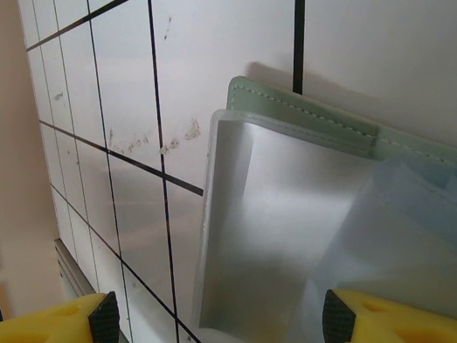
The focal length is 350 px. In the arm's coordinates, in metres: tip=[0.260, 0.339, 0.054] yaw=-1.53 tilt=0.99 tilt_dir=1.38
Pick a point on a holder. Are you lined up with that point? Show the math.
Holder: at (301, 113)
Where the gripper would land if it went straight down: (313, 268)
Offset right in the picture ~ -0.007 m
Offset up in the picture ~ 0.050 m
Picture right, in the arm's axes = (cos(yaw), sin(yaw)) = (cos(-1.53), sin(-1.53)) = (0.041, -0.999)
Picture up, in the arm's axes = (-sin(yaw), cos(yaw)) = (0.999, 0.041)
Move = offset right * picture right + offset up * picture up = -0.007 * (0.041, -0.999) + 0.050 * (0.999, 0.041) = (0.050, 0.009) m
Target = tip + move = (0.260, 0.339) + (0.050, 0.009) = (0.310, 0.348) m
Length of the move = sqrt(0.050**2 + 0.009**2) = 0.051 m
Lined up (within 0.02 m)? 0.051 >= 0.02, so no
